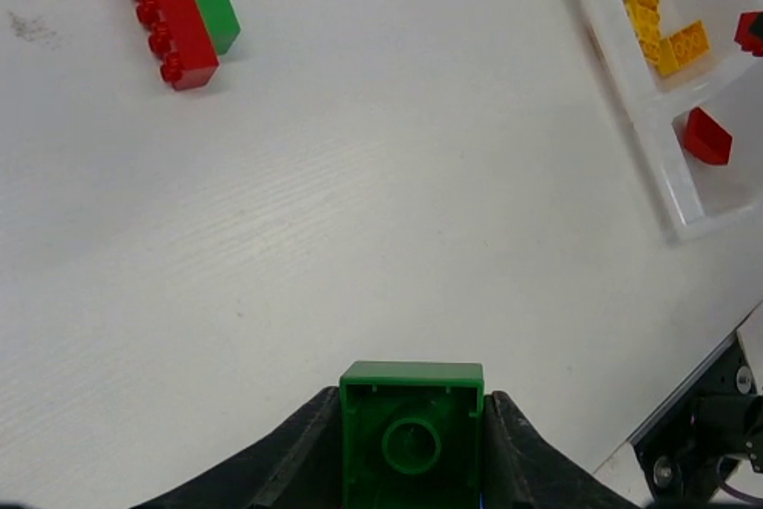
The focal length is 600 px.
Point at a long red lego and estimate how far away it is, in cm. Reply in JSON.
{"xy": [168, 11], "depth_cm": 30.5}
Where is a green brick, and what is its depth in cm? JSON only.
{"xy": [213, 2], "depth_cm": 31.8}
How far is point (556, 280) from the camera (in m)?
0.497
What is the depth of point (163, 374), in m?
0.329
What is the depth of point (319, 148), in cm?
38.3
